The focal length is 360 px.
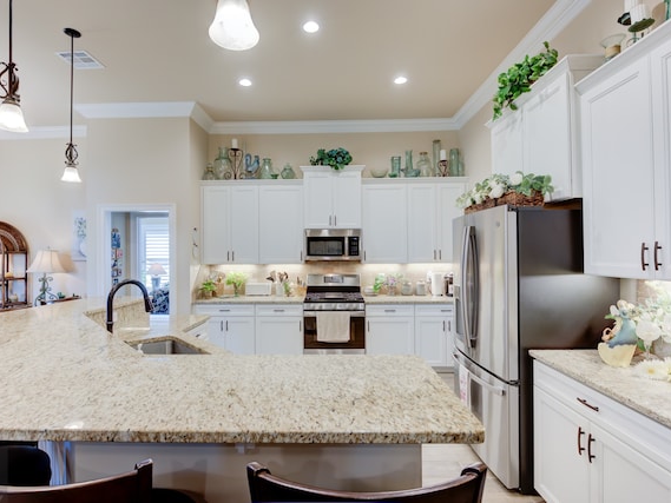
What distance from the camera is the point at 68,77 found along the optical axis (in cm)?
352

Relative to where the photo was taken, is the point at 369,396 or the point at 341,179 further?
the point at 341,179

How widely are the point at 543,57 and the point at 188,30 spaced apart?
2.60 meters

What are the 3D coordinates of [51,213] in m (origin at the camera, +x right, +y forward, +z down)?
(-4.00, 4.93, -0.53)

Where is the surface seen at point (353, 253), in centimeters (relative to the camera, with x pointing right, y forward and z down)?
(22, 466, 3)

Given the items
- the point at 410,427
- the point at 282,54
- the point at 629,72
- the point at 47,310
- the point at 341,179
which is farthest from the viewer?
the point at 341,179

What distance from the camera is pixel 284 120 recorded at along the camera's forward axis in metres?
4.86

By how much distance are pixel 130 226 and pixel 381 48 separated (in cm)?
387

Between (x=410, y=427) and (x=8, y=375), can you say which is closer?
(x=410, y=427)

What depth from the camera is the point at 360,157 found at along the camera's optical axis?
198 inches

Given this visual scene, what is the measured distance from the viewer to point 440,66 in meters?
3.52

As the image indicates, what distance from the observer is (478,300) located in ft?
8.56

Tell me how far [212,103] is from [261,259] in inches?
77.7

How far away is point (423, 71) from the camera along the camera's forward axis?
3595 mm

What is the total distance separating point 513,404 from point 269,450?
5.90 feet

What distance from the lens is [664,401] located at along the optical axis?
1.49 metres

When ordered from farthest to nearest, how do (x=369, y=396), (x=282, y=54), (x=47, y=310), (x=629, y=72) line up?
(x=282, y=54), (x=47, y=310), (x=629, y=72), (x=369, y=396)

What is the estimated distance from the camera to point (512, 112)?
2800 mm

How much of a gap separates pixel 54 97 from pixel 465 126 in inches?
192

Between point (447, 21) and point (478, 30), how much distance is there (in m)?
0.30

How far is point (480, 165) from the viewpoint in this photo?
171 inches

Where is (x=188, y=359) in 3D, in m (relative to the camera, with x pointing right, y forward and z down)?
(-0.60, 1.46, 0.44)

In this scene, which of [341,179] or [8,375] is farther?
[341,179]
